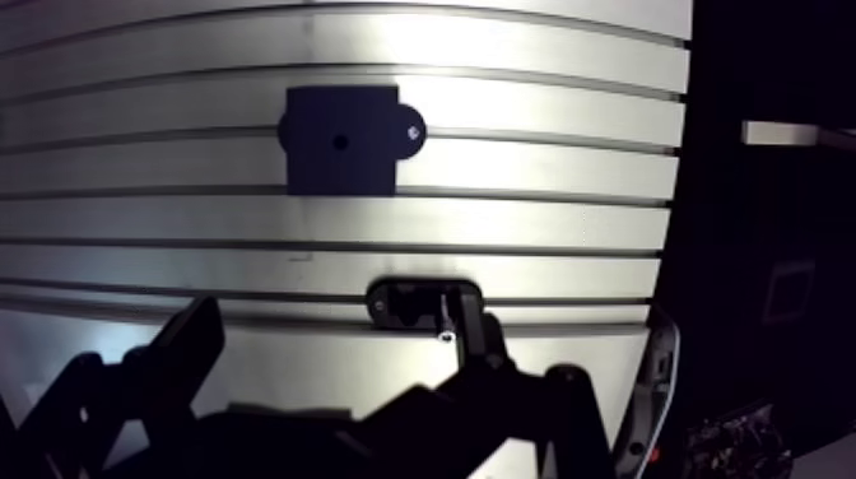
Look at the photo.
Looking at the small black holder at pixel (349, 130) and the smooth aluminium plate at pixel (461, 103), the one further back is the smooth aluminium plate.
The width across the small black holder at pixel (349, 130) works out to 7 centimeters.
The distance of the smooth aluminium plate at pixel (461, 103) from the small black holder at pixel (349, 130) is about 11 centimeters.
